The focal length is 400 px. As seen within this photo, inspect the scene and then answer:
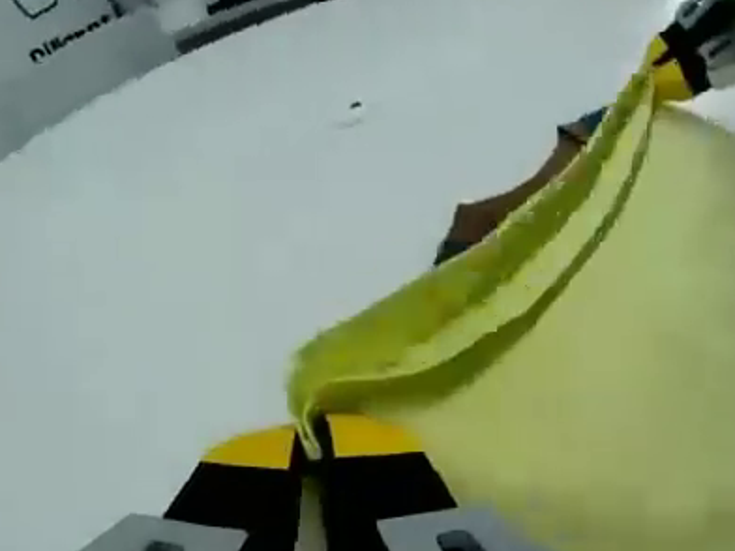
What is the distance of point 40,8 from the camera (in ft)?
3.967

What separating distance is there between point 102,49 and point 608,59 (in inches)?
36.56

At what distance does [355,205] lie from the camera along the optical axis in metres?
0.211

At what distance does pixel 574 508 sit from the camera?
0.086 m

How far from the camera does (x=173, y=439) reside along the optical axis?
130 mm

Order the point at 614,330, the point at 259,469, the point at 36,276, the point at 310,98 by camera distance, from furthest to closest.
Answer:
the point at 310,98, the point at 36,276, the point at 614,330, the point at 259,469

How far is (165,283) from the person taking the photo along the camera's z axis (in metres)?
0.189

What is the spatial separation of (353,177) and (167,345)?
0.140 meters

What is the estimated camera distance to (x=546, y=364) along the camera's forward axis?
12.0 cm

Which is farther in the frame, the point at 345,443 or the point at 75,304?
the point at 75,304

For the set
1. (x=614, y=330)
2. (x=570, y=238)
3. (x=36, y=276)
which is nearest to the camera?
(x=614, y=330)

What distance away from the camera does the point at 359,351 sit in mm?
128

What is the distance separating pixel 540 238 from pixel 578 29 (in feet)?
1.502

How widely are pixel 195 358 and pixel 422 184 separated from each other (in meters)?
0.147

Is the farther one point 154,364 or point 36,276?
point 36,276

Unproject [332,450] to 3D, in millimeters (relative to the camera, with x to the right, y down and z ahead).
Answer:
(-7, 44, 92)

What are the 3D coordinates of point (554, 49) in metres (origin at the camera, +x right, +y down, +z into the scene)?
(0.216, -0.234, 0.349)

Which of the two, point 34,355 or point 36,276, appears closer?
point 34,355

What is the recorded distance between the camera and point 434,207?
0.660ft

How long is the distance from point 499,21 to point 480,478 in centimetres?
54.9

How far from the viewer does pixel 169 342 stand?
0.163m

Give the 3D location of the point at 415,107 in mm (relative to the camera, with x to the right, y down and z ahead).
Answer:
(40, -125, 283)

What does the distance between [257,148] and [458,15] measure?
0.420 m
